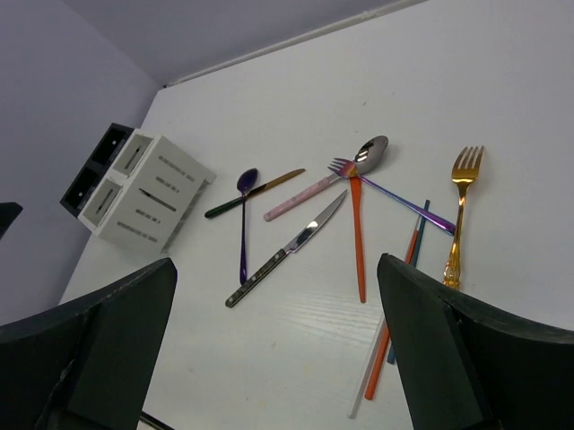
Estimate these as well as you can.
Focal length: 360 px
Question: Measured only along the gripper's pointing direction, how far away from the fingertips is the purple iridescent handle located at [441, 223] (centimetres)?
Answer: 16 centimetres

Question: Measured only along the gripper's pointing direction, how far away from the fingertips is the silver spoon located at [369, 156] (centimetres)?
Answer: 27 centimetres

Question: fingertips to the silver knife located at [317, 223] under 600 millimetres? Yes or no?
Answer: Yes

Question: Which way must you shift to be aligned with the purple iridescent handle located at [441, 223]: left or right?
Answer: Right

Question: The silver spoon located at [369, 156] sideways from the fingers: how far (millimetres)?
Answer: Right by 111 millimetres

